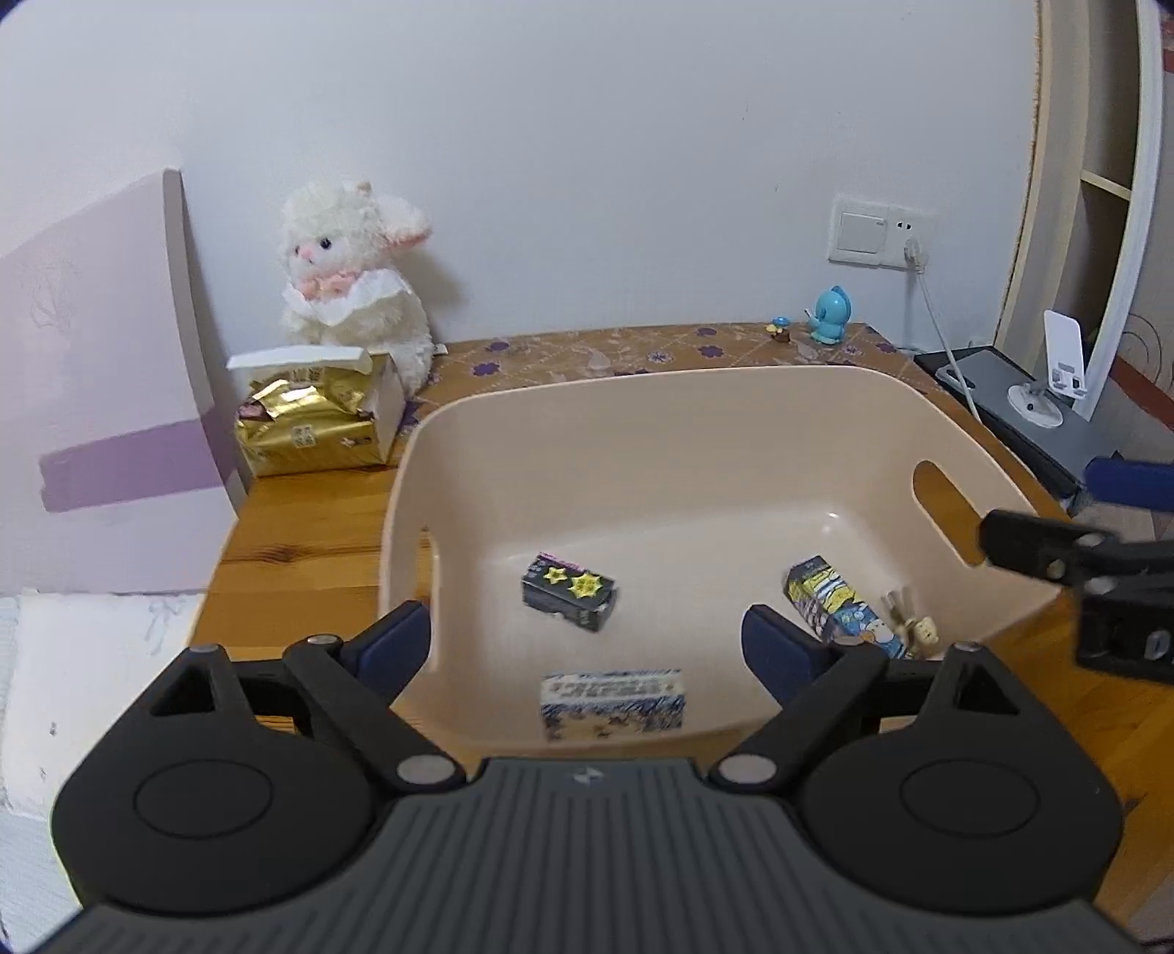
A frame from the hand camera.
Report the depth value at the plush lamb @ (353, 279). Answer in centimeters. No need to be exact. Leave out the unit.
45
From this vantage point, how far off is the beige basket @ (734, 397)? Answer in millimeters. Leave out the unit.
315
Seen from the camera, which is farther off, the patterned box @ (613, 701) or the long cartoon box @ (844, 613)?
long cartoon box
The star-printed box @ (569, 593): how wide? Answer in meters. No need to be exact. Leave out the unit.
0.03
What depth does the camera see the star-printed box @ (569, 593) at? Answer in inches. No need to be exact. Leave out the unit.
12
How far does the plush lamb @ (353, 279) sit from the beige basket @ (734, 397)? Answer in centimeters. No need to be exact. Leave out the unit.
36
